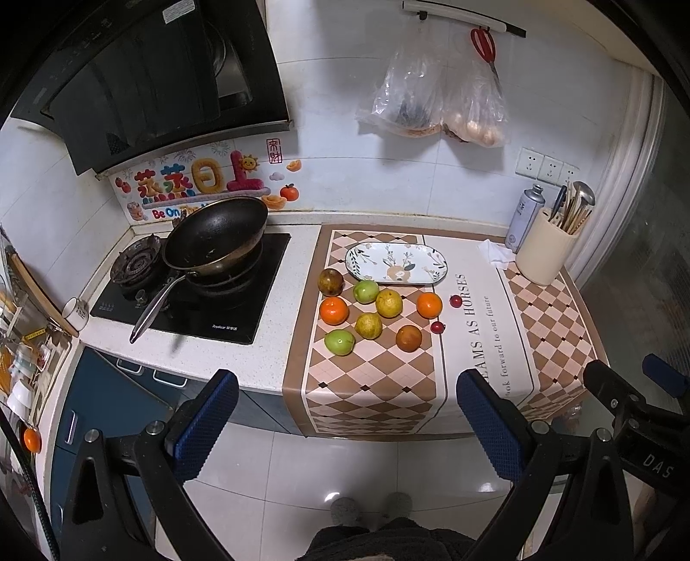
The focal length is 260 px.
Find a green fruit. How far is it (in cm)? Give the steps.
Location: (339, 341)
Endpoints: (324, 342), (354, 342)
Apparent span = 354 − 324 = 30 px
Physical span ≈ 6.1 cm
Depth = focal length × physical span ÷ apparent span = 260 × 6.1 ÷ 30 = 52.9 cm
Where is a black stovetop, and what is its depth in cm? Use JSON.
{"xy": [231, 318], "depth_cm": 60.0}
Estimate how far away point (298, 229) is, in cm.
83.7
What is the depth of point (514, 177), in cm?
64.7
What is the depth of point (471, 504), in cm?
82.6
